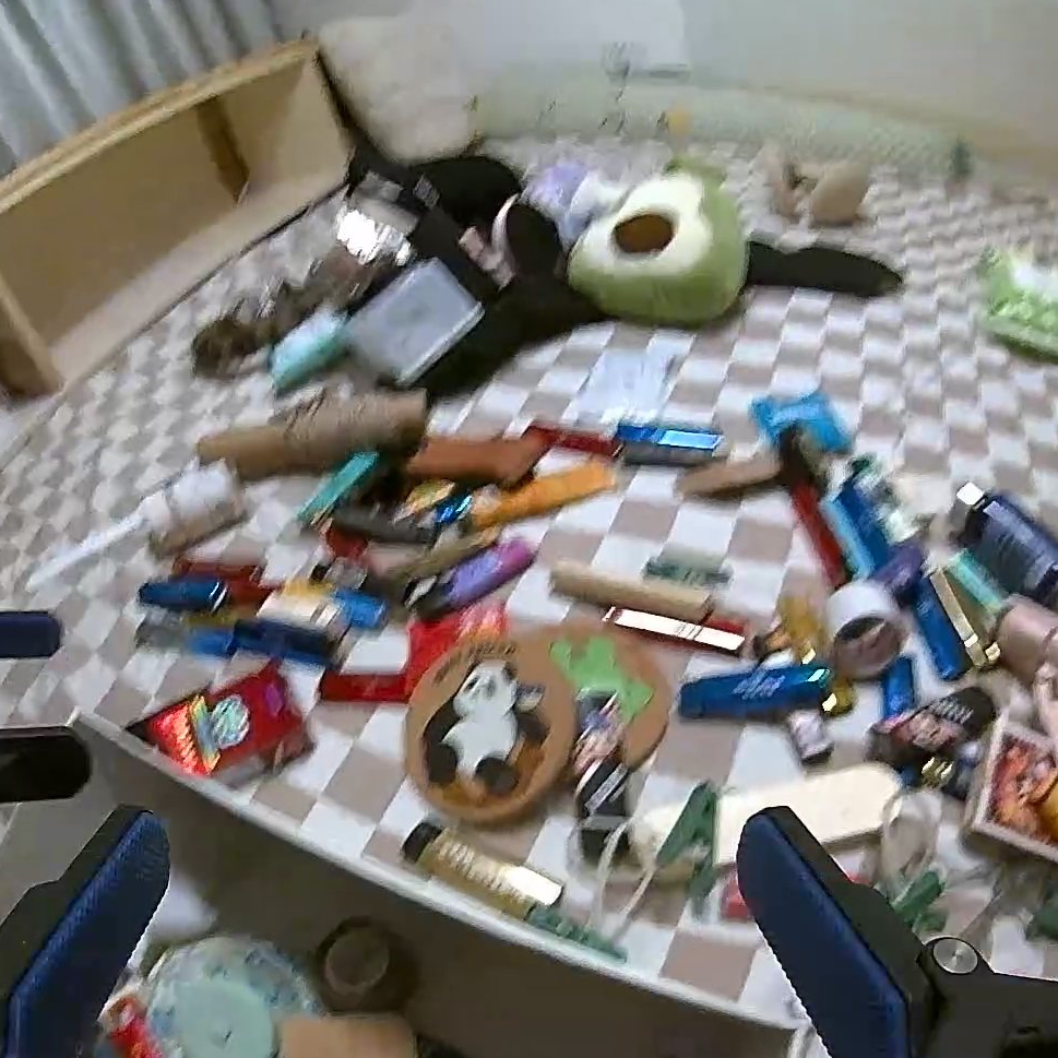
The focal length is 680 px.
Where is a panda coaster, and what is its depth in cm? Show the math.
Pixel: (495, 712)
Endpoints: (483, 636), (497, 823)
Size in pixels = √((497 − 483)² + (823 − 636)²) = 188 px
Physical size ≈ 9.8 cm
Distance from the camera = focal length × physical size / size in pixels = 680 × 9.8 / 188 = 35.4 cm
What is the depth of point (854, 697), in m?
0.314
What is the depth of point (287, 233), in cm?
91.6
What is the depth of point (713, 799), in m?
0.285
